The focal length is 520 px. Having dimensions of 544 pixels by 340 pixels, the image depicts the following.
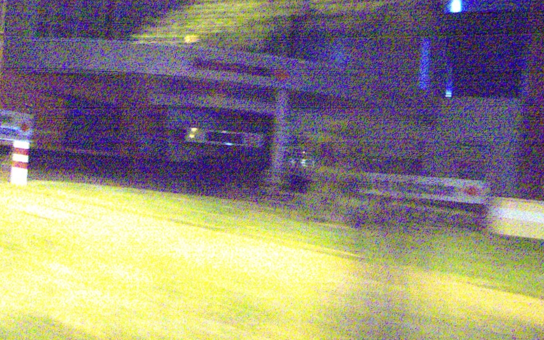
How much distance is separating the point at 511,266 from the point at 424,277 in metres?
2.16

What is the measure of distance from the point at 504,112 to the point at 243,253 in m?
33.7

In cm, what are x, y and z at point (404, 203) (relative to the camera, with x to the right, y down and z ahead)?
(71, 18, 292)

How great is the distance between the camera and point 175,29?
317 cm

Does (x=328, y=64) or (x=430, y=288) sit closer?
(x=430, y=288)

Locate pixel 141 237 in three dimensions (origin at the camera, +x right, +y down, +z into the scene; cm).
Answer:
(-195, 98, 765)

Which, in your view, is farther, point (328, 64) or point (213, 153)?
point (213, 153)

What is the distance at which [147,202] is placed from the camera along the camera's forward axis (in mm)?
11068

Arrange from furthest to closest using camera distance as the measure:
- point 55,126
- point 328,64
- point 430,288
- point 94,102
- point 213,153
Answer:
1. point 213,153
2. point 94,102
3. point 55,126
4. point 328,64
5. point 430,288

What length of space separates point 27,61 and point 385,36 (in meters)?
25.6

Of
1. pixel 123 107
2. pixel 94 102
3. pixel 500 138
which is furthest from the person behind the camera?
pixel 500 138

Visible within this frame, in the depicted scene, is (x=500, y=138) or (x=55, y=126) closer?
(x=55, y=126)

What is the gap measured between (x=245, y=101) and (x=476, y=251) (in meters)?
28.0

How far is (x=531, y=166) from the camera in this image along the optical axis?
35.9 m

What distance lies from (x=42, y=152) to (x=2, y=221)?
24181 millimetres

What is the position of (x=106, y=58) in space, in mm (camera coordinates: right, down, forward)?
(-7865, -5112, 24026)

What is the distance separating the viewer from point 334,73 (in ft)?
88.2

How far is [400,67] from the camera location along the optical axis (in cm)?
291

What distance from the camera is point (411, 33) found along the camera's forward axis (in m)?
2.95

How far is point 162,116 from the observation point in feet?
128

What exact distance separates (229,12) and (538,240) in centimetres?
1198

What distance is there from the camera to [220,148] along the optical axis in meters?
40.6

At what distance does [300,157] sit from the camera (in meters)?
41.4
